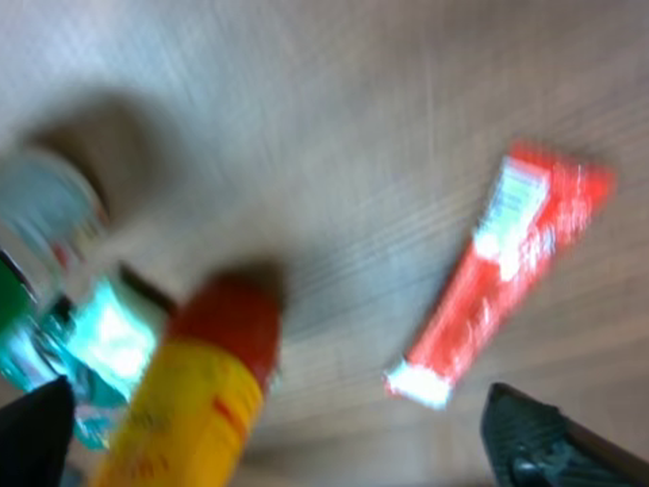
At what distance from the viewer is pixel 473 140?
15.9cm

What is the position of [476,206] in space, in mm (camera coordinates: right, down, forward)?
(58, -14, 176)

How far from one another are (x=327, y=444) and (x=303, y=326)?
129 mm

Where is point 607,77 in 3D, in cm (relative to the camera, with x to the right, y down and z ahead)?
(8.5, -5.0, 14.0)

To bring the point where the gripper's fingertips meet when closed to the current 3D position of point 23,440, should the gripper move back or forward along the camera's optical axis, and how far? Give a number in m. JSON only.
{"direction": "back", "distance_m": 0.023}

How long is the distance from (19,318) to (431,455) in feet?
0.852

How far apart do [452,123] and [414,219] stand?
0.043m

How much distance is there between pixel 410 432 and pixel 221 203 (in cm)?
19.3

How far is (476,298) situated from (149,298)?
181 mm

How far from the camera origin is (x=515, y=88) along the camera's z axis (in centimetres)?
14.7

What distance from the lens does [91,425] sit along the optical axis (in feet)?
1.195

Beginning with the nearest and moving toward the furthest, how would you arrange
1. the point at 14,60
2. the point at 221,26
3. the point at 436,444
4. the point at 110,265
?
the point at 221,26 < the point at 14,60 < the point at 110,265 < the point at 436,444

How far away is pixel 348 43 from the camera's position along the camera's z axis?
0.147 m

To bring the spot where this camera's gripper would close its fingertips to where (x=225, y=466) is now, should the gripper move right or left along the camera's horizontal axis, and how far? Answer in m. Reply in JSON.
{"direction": "left", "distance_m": 0.030}

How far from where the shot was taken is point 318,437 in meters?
0.319

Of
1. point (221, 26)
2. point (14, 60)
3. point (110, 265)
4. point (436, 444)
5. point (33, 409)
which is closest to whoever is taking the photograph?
point (33, 409)

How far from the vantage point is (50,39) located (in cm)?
16.4

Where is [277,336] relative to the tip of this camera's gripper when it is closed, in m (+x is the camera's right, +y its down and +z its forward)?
(-0.014, 0.014, 0.133)

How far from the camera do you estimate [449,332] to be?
0.685 feet

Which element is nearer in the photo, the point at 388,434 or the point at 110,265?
the point at 110,265

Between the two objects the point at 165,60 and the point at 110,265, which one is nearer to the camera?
the point at 165,60

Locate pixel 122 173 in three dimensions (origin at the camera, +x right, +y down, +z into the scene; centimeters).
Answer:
(-9.7, -3.3, 20.0)

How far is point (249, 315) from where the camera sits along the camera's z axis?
213 mm

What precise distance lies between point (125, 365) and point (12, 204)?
0.135m

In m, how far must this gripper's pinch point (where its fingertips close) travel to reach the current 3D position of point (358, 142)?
0.106

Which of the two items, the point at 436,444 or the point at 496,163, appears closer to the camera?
the point at 496,163

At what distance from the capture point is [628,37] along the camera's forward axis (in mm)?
133
